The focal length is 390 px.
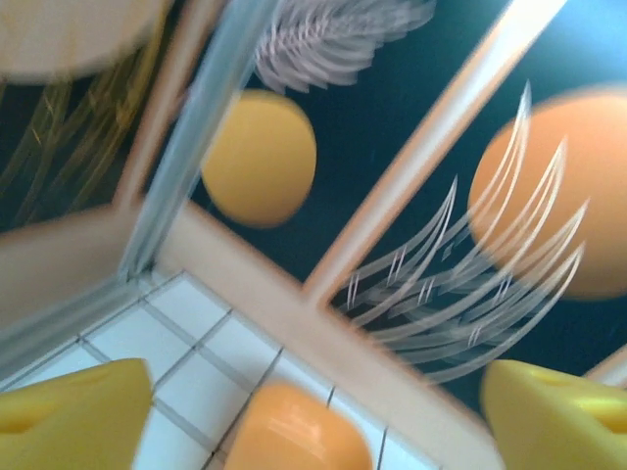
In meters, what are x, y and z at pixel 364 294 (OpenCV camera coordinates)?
(0.073, 0.079, 0.535)

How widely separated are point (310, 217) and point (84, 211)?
27.3 centimetres

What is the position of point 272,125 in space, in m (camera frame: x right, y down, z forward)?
(-0.050, -0.144, 0.502)

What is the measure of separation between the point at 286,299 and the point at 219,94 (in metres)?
0.297

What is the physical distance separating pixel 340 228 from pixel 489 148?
202 millimetres

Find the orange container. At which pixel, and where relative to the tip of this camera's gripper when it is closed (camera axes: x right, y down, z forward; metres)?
[294,432], offset (-0.023, 0.210, 0.389)

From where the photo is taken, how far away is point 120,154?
0.439 m

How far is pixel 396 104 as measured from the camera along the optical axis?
0.447 m

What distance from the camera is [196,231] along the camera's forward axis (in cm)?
58.9

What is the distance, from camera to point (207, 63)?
1.511ft

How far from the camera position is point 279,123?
0.498 m

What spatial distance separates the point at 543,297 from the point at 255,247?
0.380m

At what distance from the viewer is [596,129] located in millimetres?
394

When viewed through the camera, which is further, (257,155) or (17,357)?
(257,155)

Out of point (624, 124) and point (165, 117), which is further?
point (165, 117)

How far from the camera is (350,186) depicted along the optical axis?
1.625ft

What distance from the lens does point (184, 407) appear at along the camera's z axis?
1.461ft

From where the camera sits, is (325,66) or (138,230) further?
(138,230)
